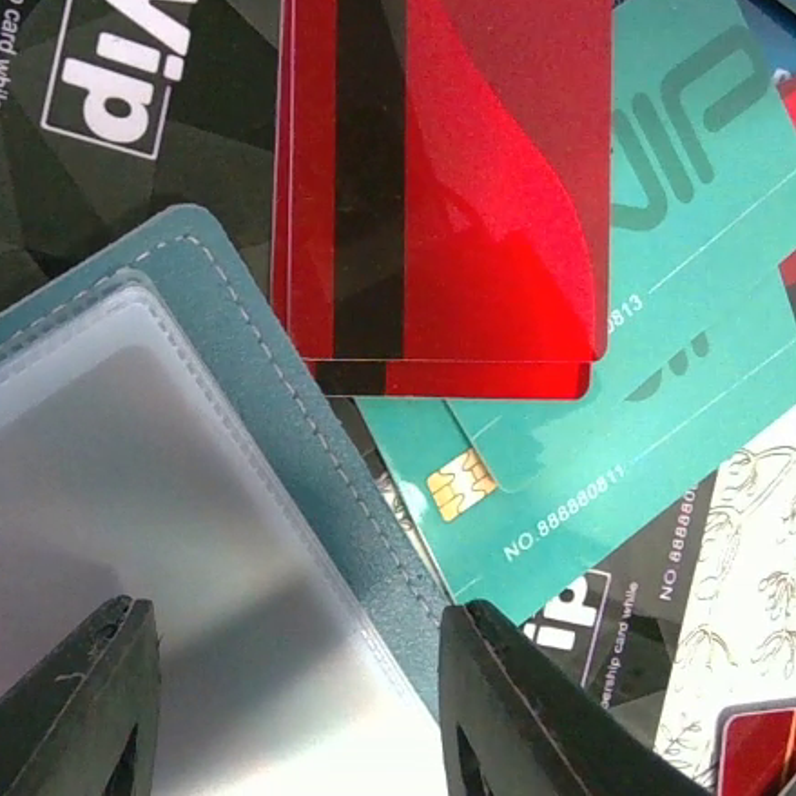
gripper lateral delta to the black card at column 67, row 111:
left by 1 inch
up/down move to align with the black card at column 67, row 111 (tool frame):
up by 2 inches
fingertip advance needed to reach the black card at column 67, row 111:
1 inch
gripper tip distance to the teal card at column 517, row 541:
2 inches
